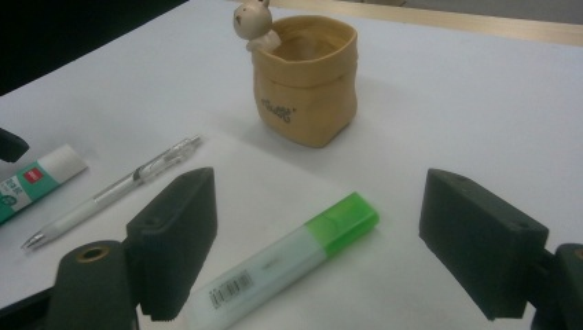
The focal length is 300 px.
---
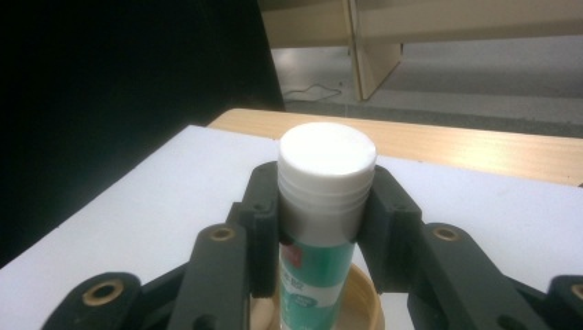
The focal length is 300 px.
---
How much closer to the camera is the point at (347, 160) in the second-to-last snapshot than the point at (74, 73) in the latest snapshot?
579 mm

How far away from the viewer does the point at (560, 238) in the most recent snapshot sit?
217 mm

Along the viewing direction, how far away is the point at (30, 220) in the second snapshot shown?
772 mm

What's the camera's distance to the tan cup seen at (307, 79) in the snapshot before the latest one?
193 mm

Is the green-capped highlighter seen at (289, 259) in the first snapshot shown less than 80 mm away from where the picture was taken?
No

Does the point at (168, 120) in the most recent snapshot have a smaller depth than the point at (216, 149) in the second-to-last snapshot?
No

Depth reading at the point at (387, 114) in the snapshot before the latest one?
258 mm

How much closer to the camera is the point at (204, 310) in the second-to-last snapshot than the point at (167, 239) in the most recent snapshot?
168 mm

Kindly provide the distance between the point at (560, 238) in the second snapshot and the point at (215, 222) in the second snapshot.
298 mm

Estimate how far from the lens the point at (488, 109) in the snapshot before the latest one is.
245 mm

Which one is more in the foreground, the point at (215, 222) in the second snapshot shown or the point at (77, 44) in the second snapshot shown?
The point at (215, 222) in the second snapshot shown

